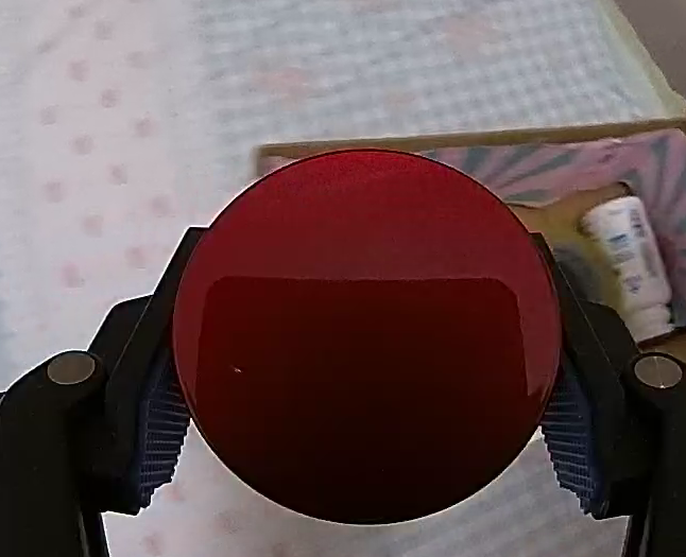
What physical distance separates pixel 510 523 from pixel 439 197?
37.1 cm

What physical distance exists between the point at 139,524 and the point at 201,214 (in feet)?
0.701

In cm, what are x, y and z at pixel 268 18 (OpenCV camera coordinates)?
(-6.1, -20.5, 49.0)

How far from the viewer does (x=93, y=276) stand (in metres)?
0.420

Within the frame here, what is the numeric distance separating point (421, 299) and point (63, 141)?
16.47 inches

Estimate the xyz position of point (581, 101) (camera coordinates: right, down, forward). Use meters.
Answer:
(0.202, -0.142, 0.512)

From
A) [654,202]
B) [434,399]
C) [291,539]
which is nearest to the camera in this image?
[434,399]

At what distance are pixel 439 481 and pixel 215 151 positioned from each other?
39.6 cm

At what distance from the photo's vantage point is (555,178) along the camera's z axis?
45.4 centimetres

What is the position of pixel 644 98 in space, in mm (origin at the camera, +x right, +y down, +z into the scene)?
(269, -149, 525)

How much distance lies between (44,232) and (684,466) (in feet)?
1.411

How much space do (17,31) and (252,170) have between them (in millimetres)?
228

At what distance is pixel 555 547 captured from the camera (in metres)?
0.401

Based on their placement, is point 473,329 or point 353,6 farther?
point 353,6

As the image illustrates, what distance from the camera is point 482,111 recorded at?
494 mm

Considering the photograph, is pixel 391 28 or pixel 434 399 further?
pixel 391 28

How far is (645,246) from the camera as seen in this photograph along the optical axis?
1.448 feet

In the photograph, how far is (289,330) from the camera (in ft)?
0.300

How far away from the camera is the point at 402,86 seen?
1.607 ft

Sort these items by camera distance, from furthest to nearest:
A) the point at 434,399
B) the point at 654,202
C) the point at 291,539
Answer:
the point at 654,202
the point at 291,539
the point at 434,399

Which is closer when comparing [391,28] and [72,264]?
[72,264]

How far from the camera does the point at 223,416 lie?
9.2cm

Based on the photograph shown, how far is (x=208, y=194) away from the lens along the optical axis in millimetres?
445
